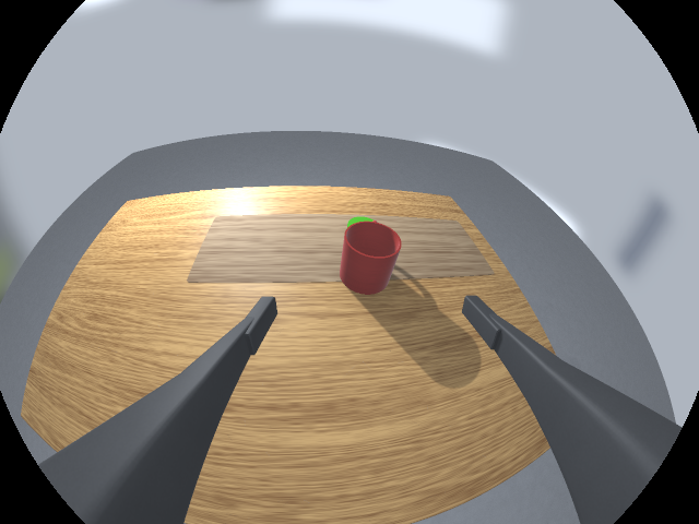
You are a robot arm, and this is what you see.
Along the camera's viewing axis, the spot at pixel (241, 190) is 56.9 cm out.
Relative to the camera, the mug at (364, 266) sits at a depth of 32.8 cm.
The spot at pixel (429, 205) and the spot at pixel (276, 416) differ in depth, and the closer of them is the spot at pixel (276, 416).
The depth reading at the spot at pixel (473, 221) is 222.3 cm.
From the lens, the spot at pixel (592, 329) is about 128.8 cm away.
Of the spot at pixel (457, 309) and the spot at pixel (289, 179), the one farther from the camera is the spot at pixel (289, 179).
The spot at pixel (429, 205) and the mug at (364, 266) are 39.7 cm apart.
